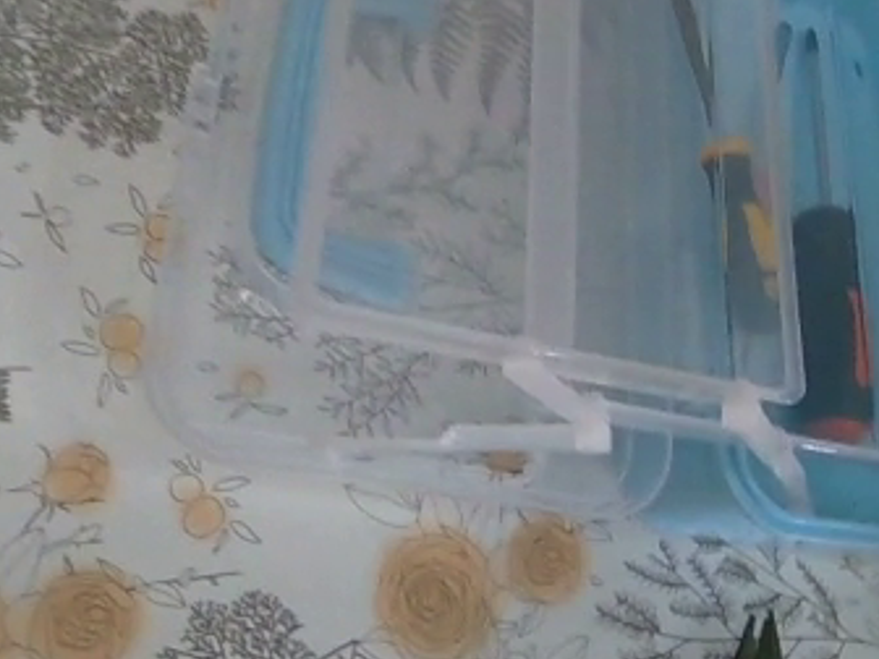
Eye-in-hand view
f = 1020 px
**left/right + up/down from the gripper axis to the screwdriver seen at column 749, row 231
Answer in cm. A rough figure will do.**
right: 9 cm; down: 6 cm

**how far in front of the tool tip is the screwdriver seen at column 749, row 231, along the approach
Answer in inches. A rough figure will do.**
about 8 in

